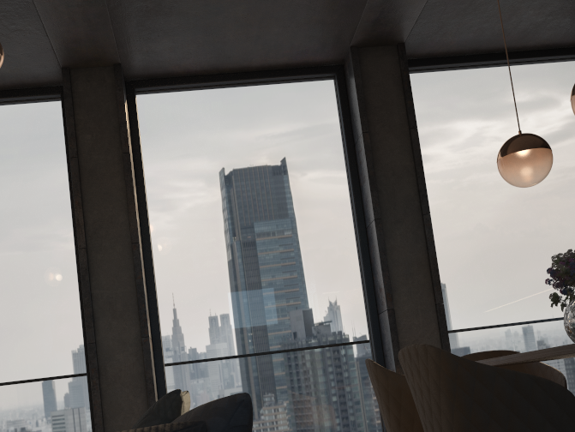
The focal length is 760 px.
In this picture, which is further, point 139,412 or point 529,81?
point 529,81

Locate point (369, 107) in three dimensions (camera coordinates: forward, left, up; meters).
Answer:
(5.24, -0.55, 0.72)

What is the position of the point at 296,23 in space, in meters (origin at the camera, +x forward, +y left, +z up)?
(4.90, -0.06, 1.18)

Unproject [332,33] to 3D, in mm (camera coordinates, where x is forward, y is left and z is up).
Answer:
(5094, -293, 1167)

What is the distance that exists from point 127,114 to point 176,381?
1801 mm

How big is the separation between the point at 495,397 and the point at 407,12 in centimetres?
325

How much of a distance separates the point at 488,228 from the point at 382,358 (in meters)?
1.22

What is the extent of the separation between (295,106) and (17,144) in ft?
6.29

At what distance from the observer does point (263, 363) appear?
4.99 metres

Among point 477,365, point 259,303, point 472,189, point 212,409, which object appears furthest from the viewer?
point 472,189

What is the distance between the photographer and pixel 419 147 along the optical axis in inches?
204

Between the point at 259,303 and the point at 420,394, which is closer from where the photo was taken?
the point at 420,394

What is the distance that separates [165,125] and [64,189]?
2.68ft

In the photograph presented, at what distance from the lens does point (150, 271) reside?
503 cm

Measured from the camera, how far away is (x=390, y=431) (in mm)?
2954

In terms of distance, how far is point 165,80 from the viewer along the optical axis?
17.6ft

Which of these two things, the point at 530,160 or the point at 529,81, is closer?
the point at 530,160

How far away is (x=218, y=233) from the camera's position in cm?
518

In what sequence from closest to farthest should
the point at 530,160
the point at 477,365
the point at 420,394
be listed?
1. the point at 477,365
2. the point at 420,394
3. the point at 530,160

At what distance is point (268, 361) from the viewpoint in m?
5.00

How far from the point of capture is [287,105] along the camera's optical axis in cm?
547

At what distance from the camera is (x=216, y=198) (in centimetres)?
524

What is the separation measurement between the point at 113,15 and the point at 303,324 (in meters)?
2.25
